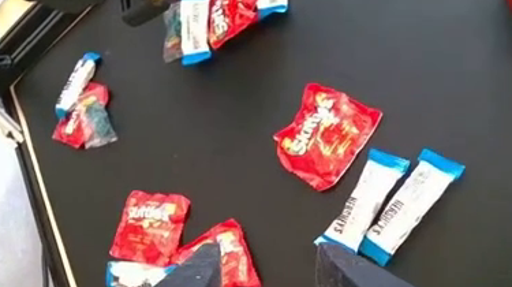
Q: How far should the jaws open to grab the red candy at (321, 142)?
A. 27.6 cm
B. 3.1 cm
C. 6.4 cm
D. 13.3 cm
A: C
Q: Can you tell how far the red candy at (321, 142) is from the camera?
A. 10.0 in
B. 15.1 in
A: B
